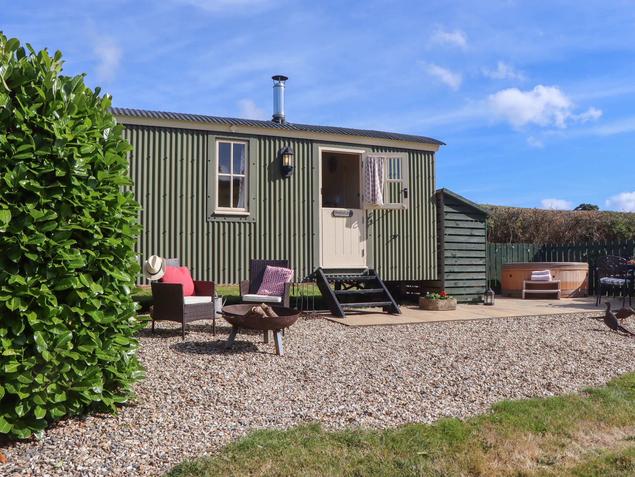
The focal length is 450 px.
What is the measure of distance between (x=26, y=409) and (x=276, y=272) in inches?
178

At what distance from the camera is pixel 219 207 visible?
732 centimetres

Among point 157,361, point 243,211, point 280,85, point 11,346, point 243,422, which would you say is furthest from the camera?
point 280,85

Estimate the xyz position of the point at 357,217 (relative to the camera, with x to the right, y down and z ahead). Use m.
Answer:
(0.73, -0.37, 8.11)

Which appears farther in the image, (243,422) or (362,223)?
(362,223)

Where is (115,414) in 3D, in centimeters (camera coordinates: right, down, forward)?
(-123, 107, 271)

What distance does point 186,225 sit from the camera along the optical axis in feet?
23.2

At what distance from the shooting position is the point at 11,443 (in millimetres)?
2393

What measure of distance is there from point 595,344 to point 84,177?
213 inches

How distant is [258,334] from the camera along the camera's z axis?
17.7 ft

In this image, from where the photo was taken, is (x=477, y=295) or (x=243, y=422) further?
(x=477, y=295)

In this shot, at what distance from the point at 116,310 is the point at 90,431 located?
69 cm

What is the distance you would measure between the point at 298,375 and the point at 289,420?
0.98m

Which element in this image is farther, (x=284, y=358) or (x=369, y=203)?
(x=369, y=203)

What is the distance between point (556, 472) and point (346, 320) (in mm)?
4511

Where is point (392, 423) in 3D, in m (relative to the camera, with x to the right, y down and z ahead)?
(0.46, 1.14, 2.75)

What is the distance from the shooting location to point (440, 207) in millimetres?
8766

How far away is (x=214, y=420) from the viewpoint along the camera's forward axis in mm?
2744

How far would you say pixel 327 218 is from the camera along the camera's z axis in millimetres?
7926

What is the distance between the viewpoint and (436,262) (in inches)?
346

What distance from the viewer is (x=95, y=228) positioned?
258cm

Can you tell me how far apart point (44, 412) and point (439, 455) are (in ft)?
6.84

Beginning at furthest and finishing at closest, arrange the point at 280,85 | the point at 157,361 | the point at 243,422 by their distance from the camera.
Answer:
1. the point at 280,85
2. the point at 157,361
3. the point at 243,422
